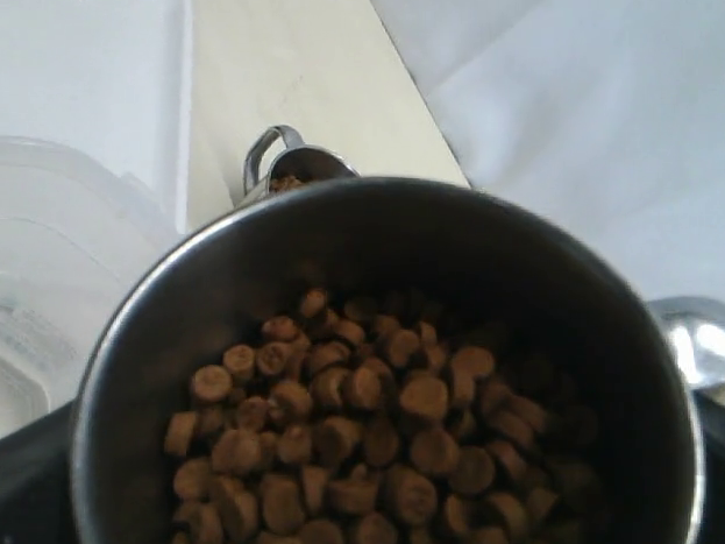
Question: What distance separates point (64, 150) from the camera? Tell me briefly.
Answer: About 159 mm from the camera.

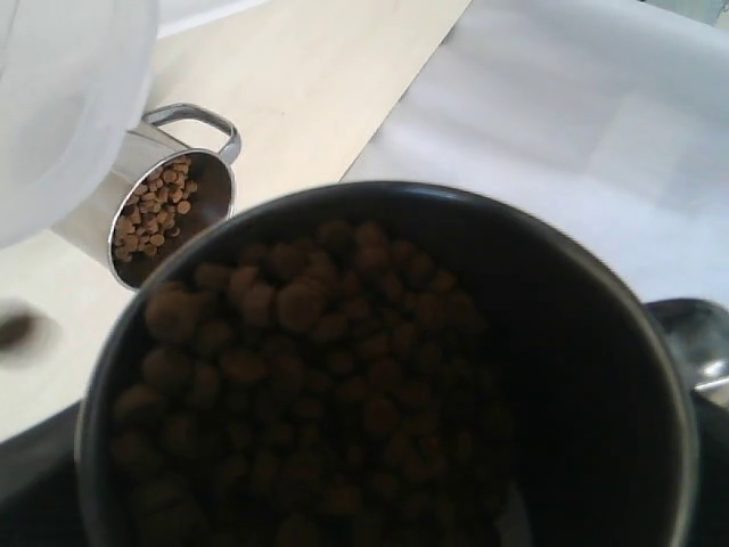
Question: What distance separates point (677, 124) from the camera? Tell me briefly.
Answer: About 563 mm from the camera.

